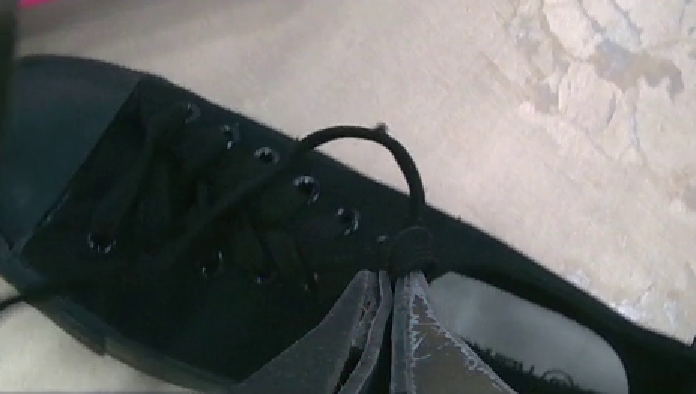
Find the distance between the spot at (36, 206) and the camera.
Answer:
20.7 centimetres
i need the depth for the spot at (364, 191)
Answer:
20.2 centimetres
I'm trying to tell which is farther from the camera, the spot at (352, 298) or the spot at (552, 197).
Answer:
The spot at (552, 197)
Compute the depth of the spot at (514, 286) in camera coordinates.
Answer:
18.4 centimetres
